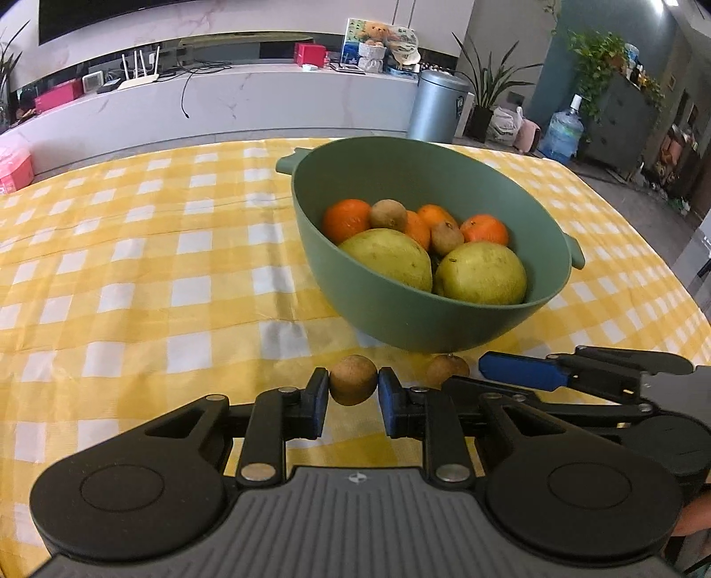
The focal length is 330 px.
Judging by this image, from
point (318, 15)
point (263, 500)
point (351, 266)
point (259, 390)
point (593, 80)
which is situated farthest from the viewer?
point (593, 80)

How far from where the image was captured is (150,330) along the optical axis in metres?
0.190

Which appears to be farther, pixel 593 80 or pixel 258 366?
pixel 593 80

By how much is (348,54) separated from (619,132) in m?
2.496

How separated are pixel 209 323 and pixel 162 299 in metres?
0.045

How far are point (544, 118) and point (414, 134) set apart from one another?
4.763ft

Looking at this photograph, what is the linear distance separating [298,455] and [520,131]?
7.684 feet

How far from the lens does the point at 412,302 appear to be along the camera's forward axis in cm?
14.7

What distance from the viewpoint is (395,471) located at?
0.061m

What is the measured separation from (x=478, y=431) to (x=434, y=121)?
1633mm

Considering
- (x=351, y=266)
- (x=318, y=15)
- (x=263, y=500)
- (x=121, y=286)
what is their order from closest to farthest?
(x=263, y=500), (x=351, y=266), (x=121, y=286), (x=318, y=15)

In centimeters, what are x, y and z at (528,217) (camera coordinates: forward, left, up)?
(24.0, -14.0, 6.5)

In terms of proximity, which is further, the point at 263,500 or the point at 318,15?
the point at 318,15

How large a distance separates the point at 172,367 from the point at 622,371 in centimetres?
26.0

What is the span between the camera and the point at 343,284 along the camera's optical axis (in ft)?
0.543

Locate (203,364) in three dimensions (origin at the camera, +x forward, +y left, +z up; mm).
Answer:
(182, 92, -41)

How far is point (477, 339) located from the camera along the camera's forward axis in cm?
17.3

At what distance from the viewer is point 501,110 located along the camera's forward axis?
1784 millimetres

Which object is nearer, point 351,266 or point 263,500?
point 263,500

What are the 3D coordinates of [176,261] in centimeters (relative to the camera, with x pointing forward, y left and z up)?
(23.4, 14.3, 2.7)

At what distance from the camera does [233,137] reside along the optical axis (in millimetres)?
1318

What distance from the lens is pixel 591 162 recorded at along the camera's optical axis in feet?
7.452

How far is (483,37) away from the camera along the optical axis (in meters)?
1.495
